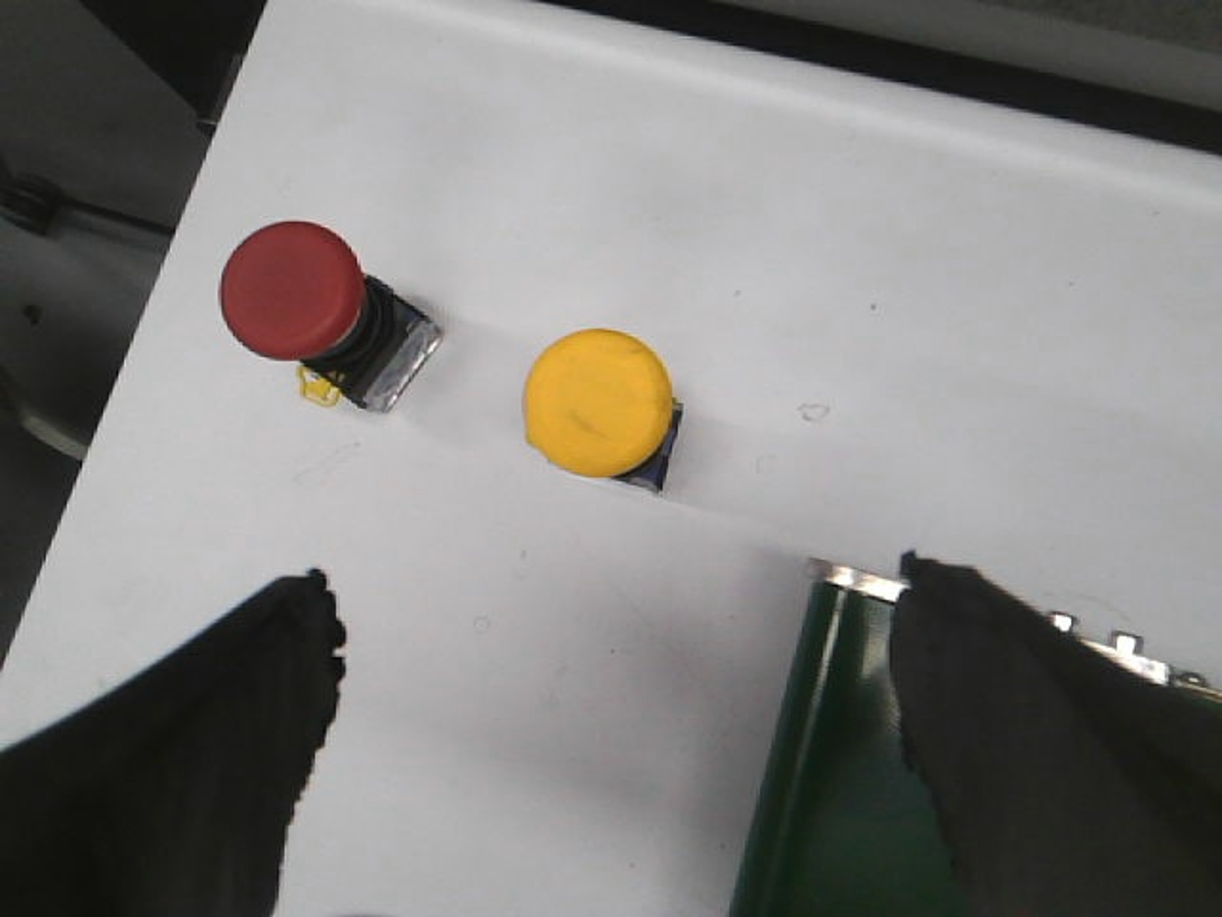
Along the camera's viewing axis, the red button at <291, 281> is 24.6 cm out.
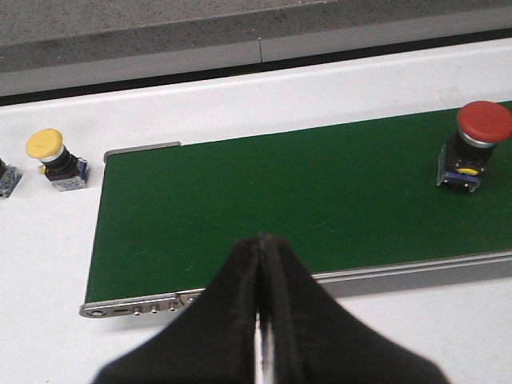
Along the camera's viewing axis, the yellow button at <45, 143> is 40.5 cm out.
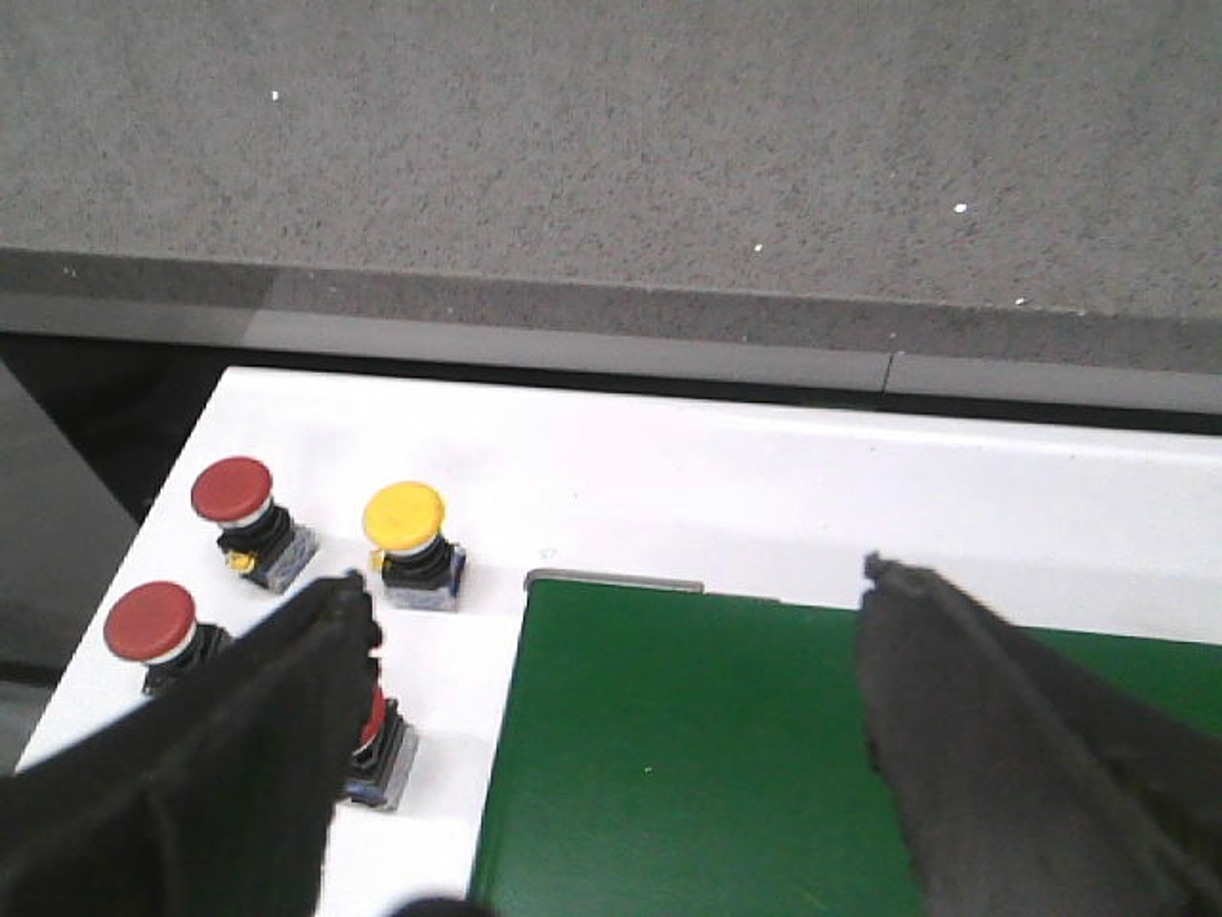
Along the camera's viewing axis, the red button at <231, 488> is 45.0 cm out.
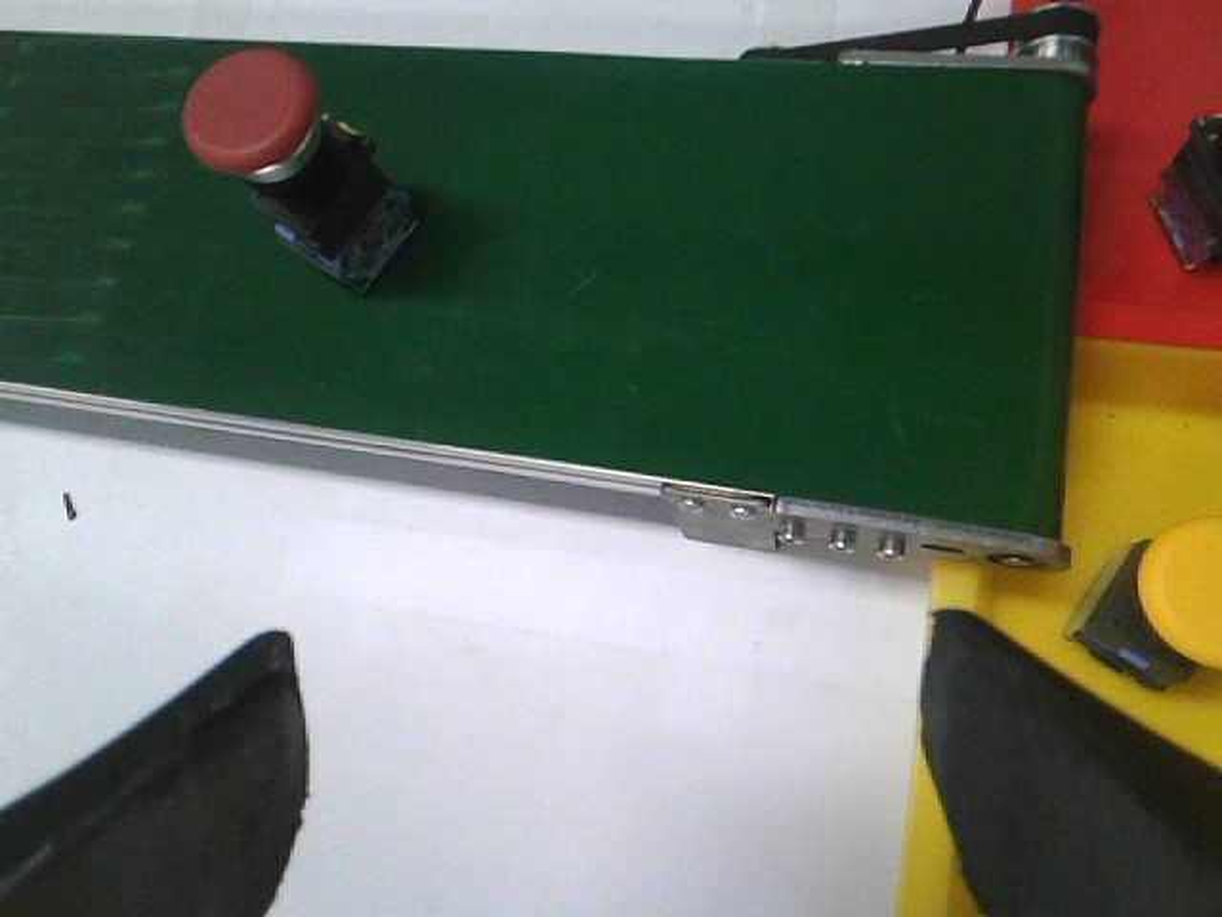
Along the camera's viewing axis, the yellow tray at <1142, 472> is 32.1 cm out.
